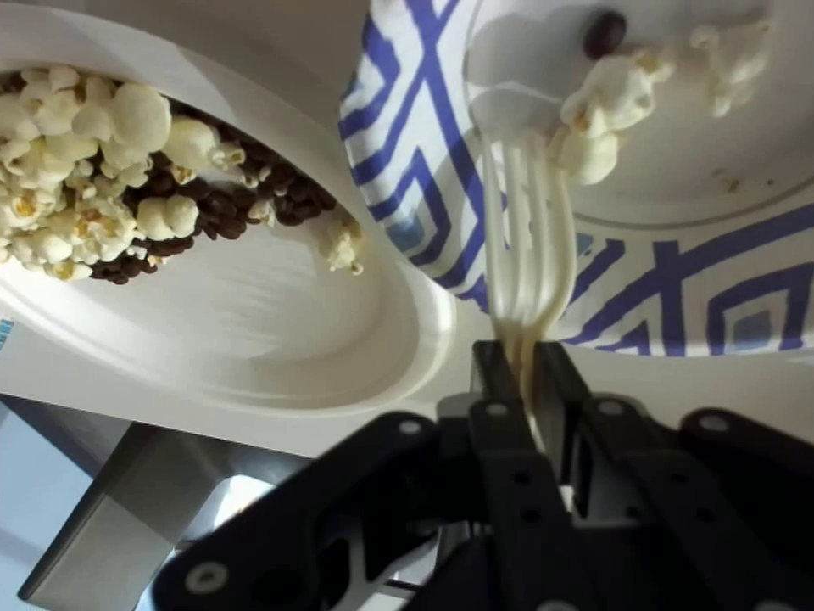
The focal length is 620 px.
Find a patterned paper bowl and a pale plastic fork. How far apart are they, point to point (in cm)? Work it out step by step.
Patterned paper bowl: pixel (427, 170), depth ≈ 16.3 cm
Pale plastic fork: pixel (529, 246), depth ≈ 16.9 cm
Gap in the image plane ≈ 3.4 cm
Depth gap = 16.9 - 16.3 = 0.6 cm
Straight-line distance = √(gap in the image plane² + depth gap²) = √(3.4² + 0.6²) = 3.5 cm
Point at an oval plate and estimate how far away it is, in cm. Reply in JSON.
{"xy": [226, 340], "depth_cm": 31.4}
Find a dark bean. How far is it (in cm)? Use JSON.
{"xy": [604, 34], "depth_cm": 14.6}
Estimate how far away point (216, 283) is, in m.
0.271
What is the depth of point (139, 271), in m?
0.268
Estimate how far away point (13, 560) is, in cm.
289.0
